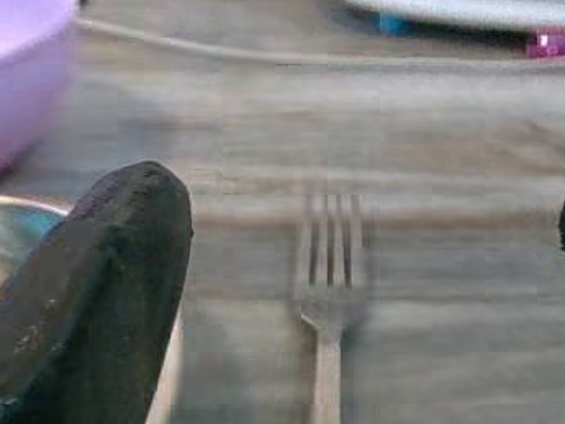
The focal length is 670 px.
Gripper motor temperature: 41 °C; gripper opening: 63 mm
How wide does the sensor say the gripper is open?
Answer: 63 mm
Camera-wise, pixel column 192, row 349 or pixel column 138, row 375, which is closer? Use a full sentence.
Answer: Looking at pixel column 192, row 349 and pixel column 138, row 375, what sits nearer the lens is pixel column 138, row 375.
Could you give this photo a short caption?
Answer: Fork on a wood-grain surface
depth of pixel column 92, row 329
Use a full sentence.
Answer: The distance from the camera to pixel column 92, row 329 is 67 millimetres.
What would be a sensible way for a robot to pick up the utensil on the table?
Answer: Grip it by the handle, keeping clear of the tines.
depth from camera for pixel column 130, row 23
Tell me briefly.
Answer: Pixel column 130, row 23 sits 394 millimetres from the camera.
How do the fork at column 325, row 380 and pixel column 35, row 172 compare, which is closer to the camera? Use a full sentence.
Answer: Between the fork at column 325, row 380 and pixel column 35, row 172, the one more in the foreground is the fork at column 325, row 380.
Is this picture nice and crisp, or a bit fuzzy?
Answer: It's rather fuzzy, with soft, blurred details across much of the scene.
